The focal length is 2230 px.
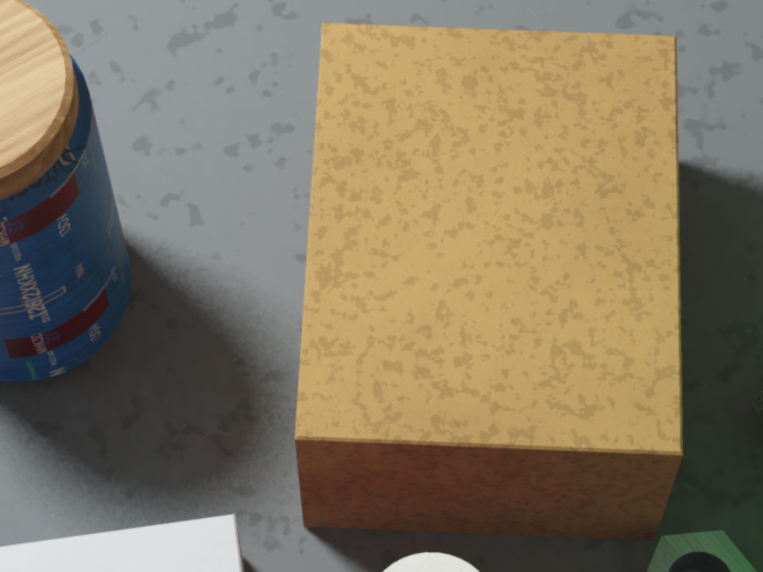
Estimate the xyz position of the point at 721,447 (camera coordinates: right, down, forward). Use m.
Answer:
(0.107, 0.051, 0.701)

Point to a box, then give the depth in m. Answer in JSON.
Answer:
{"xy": [492, 284], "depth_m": 0.643}

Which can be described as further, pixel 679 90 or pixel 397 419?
pixel 679 90

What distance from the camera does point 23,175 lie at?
1.968ft

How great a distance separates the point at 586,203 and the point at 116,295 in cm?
15.3

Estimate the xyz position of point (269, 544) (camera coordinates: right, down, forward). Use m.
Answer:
(-0.035, 0.080, 0.688)

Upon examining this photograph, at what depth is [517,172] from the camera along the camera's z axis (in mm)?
658

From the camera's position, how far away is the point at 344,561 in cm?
68.5

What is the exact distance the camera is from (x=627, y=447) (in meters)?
0.621

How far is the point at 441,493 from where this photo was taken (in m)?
0.657

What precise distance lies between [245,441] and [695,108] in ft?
0.629

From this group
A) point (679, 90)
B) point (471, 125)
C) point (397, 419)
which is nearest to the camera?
point (397, 419)

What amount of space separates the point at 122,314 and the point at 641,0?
21.3 cm

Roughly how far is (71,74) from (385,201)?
103mm

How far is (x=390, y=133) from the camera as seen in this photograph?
2.179 ft

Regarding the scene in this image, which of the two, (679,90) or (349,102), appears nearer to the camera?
(349,102)

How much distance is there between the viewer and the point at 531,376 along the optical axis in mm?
630

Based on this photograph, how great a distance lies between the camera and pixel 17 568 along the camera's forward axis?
64.4 centimetres
